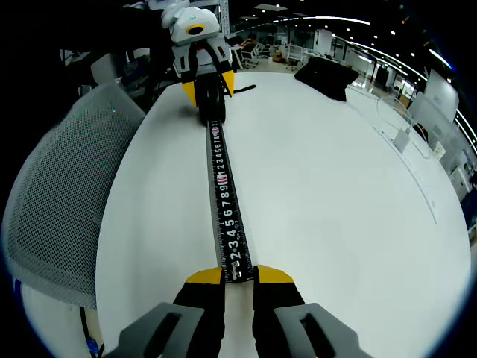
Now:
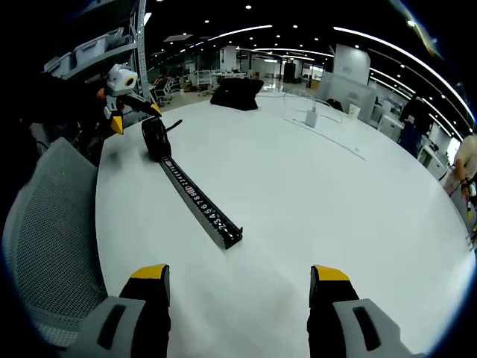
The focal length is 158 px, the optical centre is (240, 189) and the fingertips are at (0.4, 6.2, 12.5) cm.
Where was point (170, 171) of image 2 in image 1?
[211, 141]
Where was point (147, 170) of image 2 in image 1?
[191, 132]
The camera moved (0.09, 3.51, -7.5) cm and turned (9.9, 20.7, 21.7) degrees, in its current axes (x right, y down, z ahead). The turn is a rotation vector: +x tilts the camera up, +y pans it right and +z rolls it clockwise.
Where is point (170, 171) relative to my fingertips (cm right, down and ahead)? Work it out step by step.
Same point in image 1: (211, 141)
Lens distortion: too large to triangulate
Depth by eye: about 25.9 cm
Right of the camera: about -12.4 cm
Down from the camera: about -3.2 cm
Offset = (right, down, depth) - fingertips = (-12.4, -3.2, 25.9) - (0.4, 6.2, 12.5) = (-12.8, -9.4, 13.4) cm
Between the fingers? no
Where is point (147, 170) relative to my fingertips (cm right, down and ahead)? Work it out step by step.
Same point in image 1: (191, 132)
Lens distortion: too large to triangulate
Depth by eye: about 28.0 cm
Right of the camera: about -18.8 cm
Down from the camera: about -3.8 cm
Offset = (right, down, depth) - fingertips = (-18.8, -3.8, 28.0) - (0.4, 6.2, 12.5) = (-19.2, -10.0, 15.5) cm
Between the fingers? no
